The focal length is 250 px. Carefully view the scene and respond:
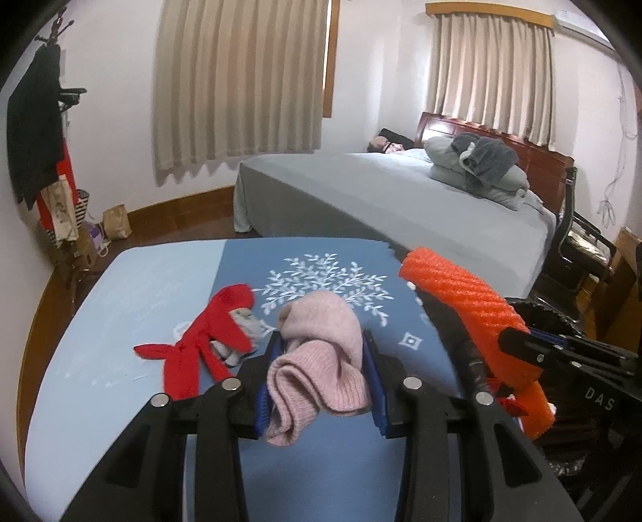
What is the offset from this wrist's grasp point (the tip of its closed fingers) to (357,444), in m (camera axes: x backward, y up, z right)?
(-0.054, -0.122, 0.034)

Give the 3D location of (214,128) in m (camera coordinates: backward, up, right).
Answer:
(-1.548, 1.130, -0.829)

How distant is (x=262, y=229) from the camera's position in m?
1.468

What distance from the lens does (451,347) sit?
0.282 metres

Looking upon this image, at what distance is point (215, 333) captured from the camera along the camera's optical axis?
241 mm

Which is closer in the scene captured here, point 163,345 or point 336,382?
point 336,382

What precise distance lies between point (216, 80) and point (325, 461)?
216.9cm

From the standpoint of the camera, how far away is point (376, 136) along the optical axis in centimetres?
264.3

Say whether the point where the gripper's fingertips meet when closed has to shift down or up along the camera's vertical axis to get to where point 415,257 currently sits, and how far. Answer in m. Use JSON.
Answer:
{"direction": "up", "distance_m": 0.046}

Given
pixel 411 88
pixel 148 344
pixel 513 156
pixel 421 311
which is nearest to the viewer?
pixel 148 344

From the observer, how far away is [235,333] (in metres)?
0.240

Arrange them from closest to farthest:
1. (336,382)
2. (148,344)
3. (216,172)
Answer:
(336,382) → (148,344) → (216,172)

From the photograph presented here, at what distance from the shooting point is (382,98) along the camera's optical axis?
7.823ft

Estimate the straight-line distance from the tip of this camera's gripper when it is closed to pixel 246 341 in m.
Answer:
0.135

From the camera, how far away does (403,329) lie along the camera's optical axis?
30.8cm

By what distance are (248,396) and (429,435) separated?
58 millimetres

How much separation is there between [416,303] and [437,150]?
148.9 cm

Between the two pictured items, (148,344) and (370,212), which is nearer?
(148,344)

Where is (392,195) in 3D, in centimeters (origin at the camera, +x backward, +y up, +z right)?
(-95.6, 32.2, 29.8)

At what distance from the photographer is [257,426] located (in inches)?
2.47

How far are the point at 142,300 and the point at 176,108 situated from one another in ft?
5.874

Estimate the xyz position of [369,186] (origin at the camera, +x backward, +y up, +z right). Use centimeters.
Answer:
(-104.3, 39.2, 22.0)

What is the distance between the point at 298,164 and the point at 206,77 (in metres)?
1.139

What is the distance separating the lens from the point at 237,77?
1.412 meters

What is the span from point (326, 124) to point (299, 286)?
7.907 feet

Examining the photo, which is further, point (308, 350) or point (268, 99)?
point (268, 99)

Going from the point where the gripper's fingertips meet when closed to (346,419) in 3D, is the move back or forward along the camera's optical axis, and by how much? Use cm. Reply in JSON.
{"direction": "forward", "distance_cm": 7.5}
